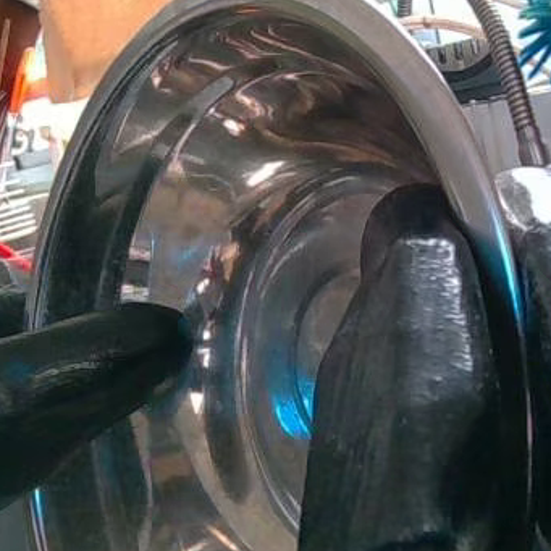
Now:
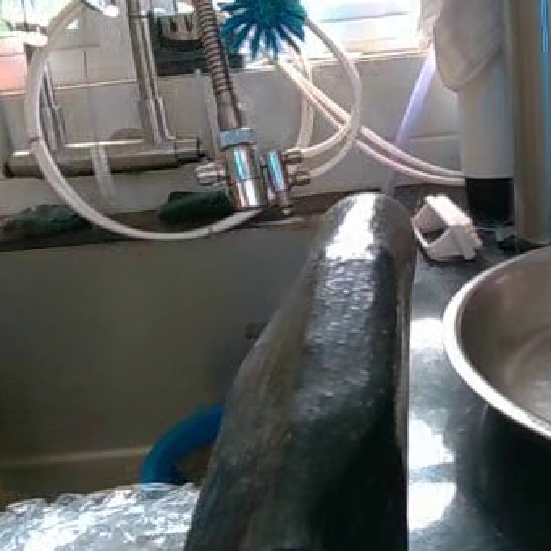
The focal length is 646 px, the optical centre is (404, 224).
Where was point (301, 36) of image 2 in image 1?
out of view
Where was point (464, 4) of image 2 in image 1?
out of view
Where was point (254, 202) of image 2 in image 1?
out of view
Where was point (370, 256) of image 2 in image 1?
moved
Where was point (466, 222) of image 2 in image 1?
out of view
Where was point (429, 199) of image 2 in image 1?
out of view
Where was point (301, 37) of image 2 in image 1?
out of view
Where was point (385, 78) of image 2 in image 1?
out of view
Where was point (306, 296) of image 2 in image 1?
on the gripper
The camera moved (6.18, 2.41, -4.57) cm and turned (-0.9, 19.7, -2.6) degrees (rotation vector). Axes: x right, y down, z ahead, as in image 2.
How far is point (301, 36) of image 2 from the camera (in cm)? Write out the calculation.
Match in image 1: out of view, so can't triangulate
Depth ≈ 42.6 cm
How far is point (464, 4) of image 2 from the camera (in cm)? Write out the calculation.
Match in image 1: out of view, so can't triangulate
Depth ≈ 44.8 cm
